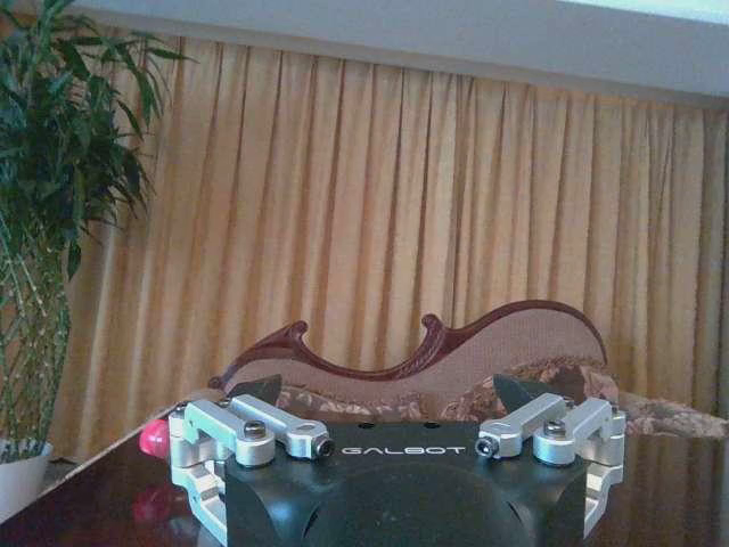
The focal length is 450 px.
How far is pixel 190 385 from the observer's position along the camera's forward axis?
7.650ft

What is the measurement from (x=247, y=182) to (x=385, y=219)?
30.43 inches

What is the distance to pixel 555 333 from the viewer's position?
1923 millimetres

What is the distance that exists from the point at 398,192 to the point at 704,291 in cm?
190.3

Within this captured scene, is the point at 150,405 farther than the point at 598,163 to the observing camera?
No

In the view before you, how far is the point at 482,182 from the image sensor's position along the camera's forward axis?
2.560 metres

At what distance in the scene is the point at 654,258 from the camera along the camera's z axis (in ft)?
8.650

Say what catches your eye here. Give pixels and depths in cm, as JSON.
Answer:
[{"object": "bottle", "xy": [154, 435], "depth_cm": 40.8}]

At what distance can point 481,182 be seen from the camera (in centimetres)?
255.7

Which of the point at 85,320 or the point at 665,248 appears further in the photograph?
the point at 665,248

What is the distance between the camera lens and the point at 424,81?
2.544 meters

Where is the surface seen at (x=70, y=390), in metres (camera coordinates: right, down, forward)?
(-1.505, 0.564, 2.263)

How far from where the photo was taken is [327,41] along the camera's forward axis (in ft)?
7.594

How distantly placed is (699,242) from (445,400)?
78.81 inches

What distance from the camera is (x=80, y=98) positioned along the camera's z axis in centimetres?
181.2

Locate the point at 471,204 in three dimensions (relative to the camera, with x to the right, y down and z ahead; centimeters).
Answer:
(59.2, -42.2, 253.5)

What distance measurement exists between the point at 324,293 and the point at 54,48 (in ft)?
5.150

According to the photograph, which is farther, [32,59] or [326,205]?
[326,205]
